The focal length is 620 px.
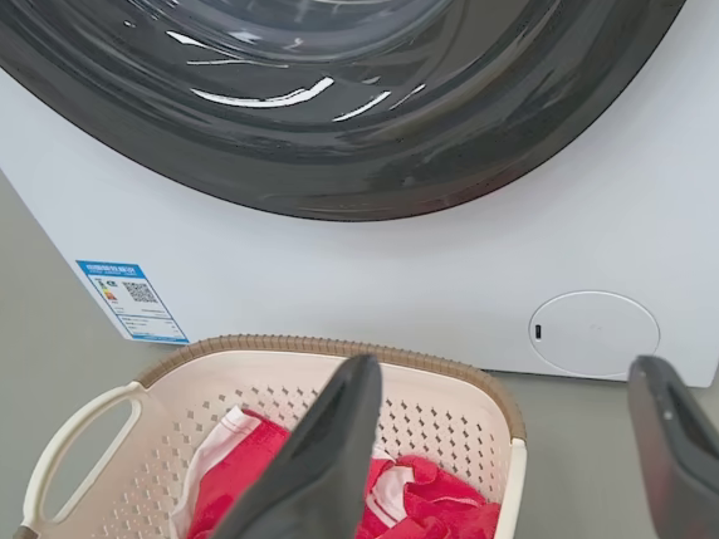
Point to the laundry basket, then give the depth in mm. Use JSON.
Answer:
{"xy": [107, 520], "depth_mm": 424}

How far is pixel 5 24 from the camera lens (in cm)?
43.0

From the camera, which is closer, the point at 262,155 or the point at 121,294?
the point at 262,155

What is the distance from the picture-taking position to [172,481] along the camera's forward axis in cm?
46.3

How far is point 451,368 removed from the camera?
0.391 m

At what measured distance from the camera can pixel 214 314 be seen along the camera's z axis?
58.6 centimetres

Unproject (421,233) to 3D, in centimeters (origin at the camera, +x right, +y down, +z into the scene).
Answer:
(4.2, -2.4, 43.9)

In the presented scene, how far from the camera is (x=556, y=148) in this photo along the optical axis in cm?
34.3

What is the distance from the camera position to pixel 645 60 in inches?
11.68

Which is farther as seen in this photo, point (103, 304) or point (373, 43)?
point (103, 304)

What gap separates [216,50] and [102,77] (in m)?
0.078

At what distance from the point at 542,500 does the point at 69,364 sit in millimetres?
498

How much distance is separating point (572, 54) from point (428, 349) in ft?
0.925

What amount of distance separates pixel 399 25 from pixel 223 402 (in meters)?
0.293

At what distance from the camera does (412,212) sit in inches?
16.00

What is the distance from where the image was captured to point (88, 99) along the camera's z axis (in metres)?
0.439

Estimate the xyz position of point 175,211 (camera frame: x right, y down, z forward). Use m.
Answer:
(-0.134, -0.040, 0.513)
